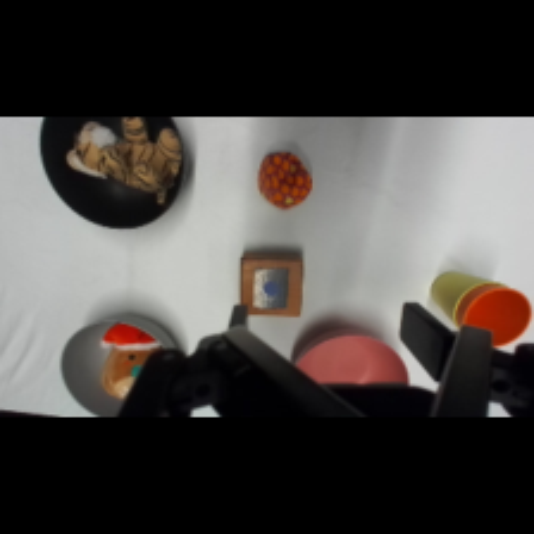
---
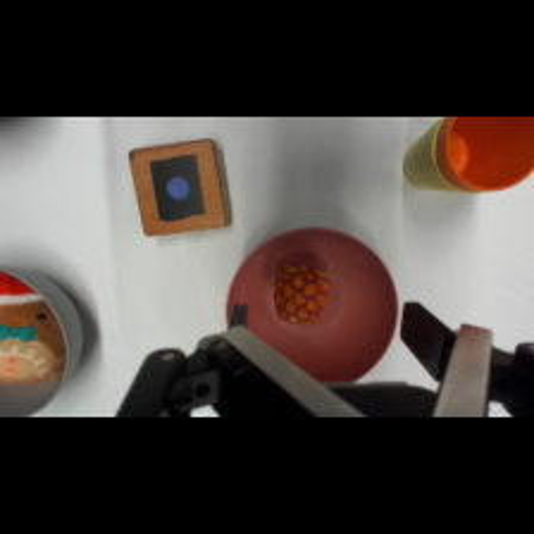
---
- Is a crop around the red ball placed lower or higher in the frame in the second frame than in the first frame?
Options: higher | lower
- lower
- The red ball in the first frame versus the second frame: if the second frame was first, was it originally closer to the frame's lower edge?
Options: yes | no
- yes
